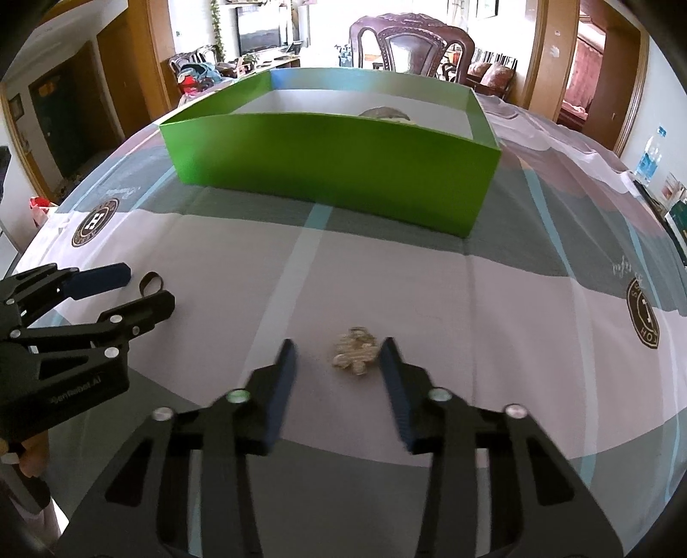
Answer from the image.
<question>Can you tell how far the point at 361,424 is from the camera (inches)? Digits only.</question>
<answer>4.2</answer>
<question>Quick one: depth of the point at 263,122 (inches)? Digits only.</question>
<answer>5.8</answer>
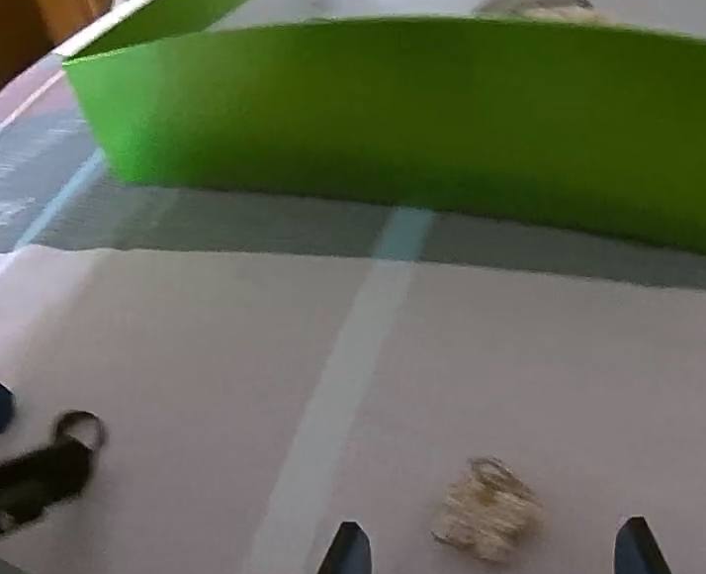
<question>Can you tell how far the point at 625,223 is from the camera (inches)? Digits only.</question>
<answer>7.0</answer>
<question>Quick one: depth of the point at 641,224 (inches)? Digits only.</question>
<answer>6.8</answer>
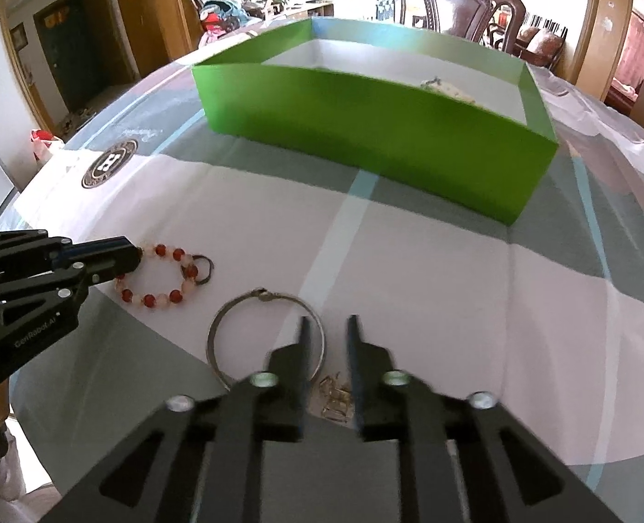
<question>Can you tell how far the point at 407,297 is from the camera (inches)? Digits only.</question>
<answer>5.6</answer>
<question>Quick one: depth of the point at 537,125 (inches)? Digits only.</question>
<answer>5.5</answer>
